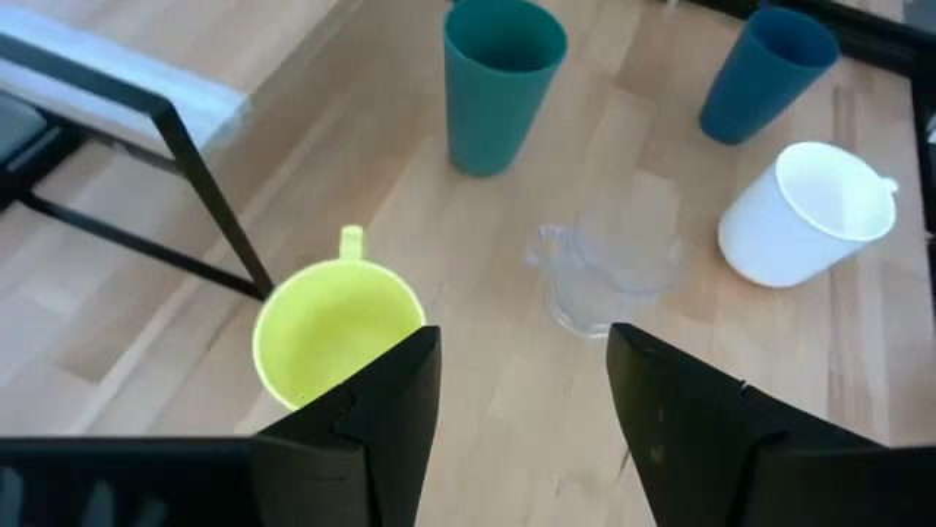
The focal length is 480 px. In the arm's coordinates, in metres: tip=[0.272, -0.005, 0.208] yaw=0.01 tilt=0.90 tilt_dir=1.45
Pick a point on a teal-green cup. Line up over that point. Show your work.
Teal-green cup: pixel (505, 37)
Where the gripper would land: (432, 476)
Error right in the image ≈ 0.033 m
Error up in the image ≈ 0.297 m
Image right, in the arm's axes = (cos(yaw), sin(yaw)) = (cos(0.01), sin(0.01)) = (1.000, 0.010)
Image up, in the arm's axes = (-sin(yaw), cos(yaw)) = (-0.010, 1.000)
Move = error right × image right + error up × image up = 0.033 × (1.000, 0.010) + 0.297 × (-0.010, 1.000) = (0.030, 0.297) m
Goal = tip + move = (0.272, -0.005) + (0.030, 0.297) = (0.302, 0.292) m
Length of the move = √(0.030² + 0.297²) = 0.299 m
Lined up already (within 0.02 m)? 0.299 ≥ 0.02, so no
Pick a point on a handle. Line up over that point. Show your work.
Handle: pixel (547, 246)
Where the gripper would land: (432, 476)
Error right in the image ≈ 0.086 m
Error up in the image ≈ 0.174 m
Image right, in the arm's axes = (cos(yaw), sin(yaw)) = (cos(0.01), sin(0.01)) = (1.000, 0.010)
Image up, in the arm's axes = (-sin(yaw), cos(yaw)) = (-0.010, 1.000)
Move = error right × image right + error up × image up = 0.086 × (1.000, 0.010) + 0.174 × (-0.010, 1.000) = (0.084, 0.175) m
Goal = tip + move = (0.272, -0.005) + (0.084, 0.175) = (0.356, 0.170) m
Length of the move = √(0.084² + 0.175²) = 0.194 m
Lined up already (within 0.02 m)? 0.194 ≥ 0.02, so no
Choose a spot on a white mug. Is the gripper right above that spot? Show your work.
White mug: pixel (810, 180)
Where the gripper would land: (432, 476)
Error right in the image ≈ 0.282 m
Error up in the image ≈ 0.210 m
Image right, in the arm's axes = (cos(yaw), sin(yaw)) = (cos(0.01), sin(0.01)) = (1.000, 0.010)
Image up, in the arm's axes = (-sin(yaw), cos(yaw)) = (-0.010, 1.000)
Move = error right × image right + error up × image up = 0.282 × (1.000, 0.010) + 0.210 × (-0.010, 1.000) = (0.280, 0.213) m
Goal = tip + move = (0.272, -0.005) + (0.280, 0.213) = (0.552, 0.208) m
Length of the move = √(0.280² + 0.213²) = 0.352 m
Lined up (within 0.02 m)? 0.352 ≥ 0.02, so no
